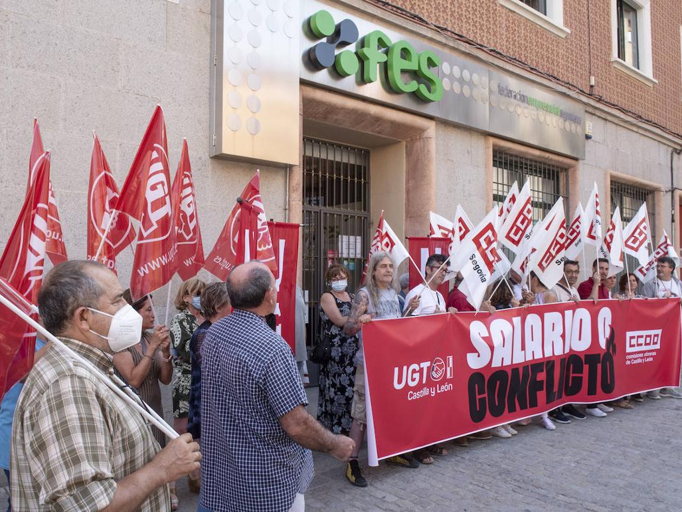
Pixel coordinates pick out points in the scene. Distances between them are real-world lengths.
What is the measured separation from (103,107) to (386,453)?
13.2 feet

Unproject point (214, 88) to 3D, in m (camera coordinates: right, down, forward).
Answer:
(-1.36, -1.79, 5.89)

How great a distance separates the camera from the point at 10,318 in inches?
71.3

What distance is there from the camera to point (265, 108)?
20.2 ft

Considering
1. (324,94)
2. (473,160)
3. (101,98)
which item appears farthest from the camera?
(473,160)

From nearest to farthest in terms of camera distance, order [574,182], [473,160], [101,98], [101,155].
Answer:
[101,155] < [101,98] < [473,160] < [574,182]

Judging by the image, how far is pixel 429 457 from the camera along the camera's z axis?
483 cm

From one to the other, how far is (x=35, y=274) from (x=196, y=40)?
144 inches

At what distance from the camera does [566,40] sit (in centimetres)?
1119

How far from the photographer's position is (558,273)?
6196 millimetres

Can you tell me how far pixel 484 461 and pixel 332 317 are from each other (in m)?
1.81

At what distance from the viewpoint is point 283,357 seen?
7.77 ft

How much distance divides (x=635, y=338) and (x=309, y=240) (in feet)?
14.2

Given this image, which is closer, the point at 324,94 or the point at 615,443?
the point at 615,443

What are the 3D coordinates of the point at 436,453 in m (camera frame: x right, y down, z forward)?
(0.85, 1.76, 4.99)

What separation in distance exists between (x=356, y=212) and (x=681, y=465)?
527 centimetres

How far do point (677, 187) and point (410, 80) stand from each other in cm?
1035

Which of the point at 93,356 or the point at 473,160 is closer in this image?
the point at 93,356

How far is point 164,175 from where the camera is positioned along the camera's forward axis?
157 inches

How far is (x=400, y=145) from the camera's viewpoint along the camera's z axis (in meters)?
8.69

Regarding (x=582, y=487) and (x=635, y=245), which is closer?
(x=582, y=487)

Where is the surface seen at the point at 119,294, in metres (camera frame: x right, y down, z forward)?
(-0.73, 0.13, 1.80)

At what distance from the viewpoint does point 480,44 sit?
29.9 ft
